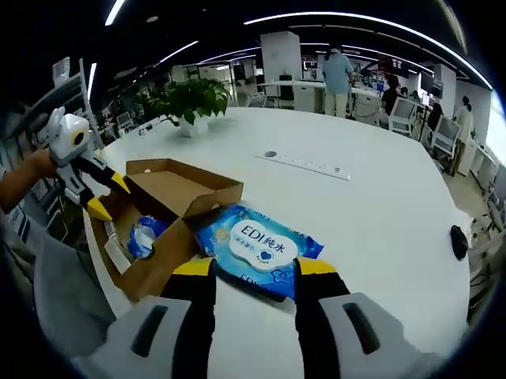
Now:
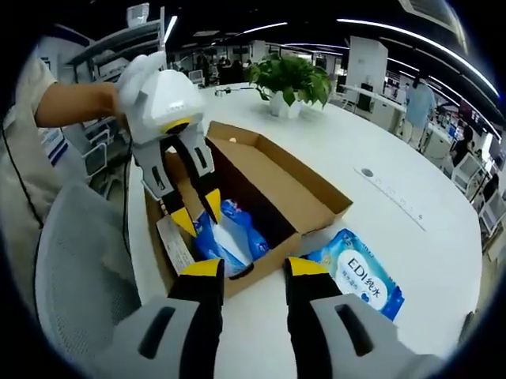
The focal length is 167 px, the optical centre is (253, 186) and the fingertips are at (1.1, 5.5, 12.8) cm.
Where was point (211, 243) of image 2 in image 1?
[136, 245]
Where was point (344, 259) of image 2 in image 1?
[237, 229]
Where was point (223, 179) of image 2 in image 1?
[141, 202]
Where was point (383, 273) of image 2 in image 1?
[285, 230]
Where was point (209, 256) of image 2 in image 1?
[137, 254]
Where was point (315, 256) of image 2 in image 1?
[207, 232]
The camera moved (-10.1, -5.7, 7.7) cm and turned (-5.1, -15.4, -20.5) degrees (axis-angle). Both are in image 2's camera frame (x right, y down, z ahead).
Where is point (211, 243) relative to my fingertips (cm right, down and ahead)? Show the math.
In image 1: (136, 245)
Lens distortion: noticeable, but triangulation still works here
Corrected for the turn = (136, 245) rotated by (5.1, 15.4, 20.5) degrees = (186, 192)
Parallax in y = 192 - 243 = -51 px
Pixels from centre = 192 - 186 = 6 px
Depth = (focal length * move down - pixels from centre * move ahead) / parallax = (167 * (-5.7) - 6 * 7.7) / (-51) = (-951.9 - 46.2) / (-51) = -998.1 / (-51) = 19.6 cm
Right of the camera: about -5.3 cm
Down from the camera: about 7.2 cm
Offset = (right, down, depth) - fingertips = (-5.3, 7.2, 19.6) - (1.1, 5.5, 12.8) = (-6.4, 1.7, 6.8) cm
If I closed now, would that point be between the fingertips? no
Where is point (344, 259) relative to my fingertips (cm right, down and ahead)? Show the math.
In image 1: (237, 229)
Lens distortion: too large to triangulate
Depth by eye: about 19.3 cm
Right of the camera: about 12.7 cm
Down from the camera: about 10.3 cm
Offset = (right, down, depth) - fingertips = (12.7, 10.3, 19.3) - (1.1, 5.5, 12.8) = (11.6, 4.8, 6.5) cm
If I closed now, would that point be between the fingertips? no
